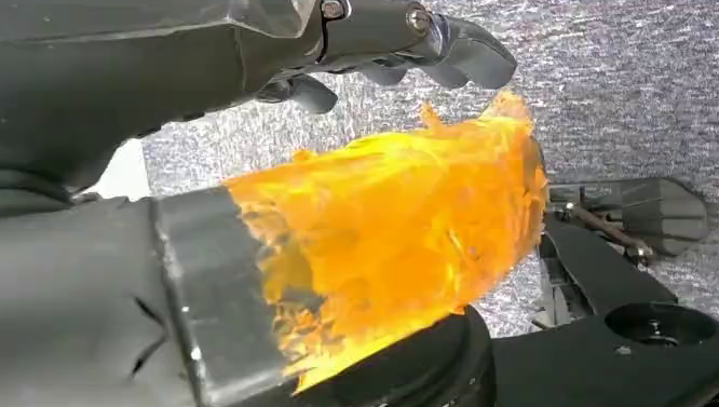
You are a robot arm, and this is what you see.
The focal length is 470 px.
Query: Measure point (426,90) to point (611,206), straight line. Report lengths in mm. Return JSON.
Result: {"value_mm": 275}
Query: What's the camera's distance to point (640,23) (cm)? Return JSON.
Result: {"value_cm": 45.7}
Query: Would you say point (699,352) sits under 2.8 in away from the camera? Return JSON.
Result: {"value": false}
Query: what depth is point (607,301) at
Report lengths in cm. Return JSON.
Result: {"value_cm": 23.1}
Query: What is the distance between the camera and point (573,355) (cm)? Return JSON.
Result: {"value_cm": 18.0}
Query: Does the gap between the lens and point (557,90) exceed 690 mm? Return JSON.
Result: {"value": false}
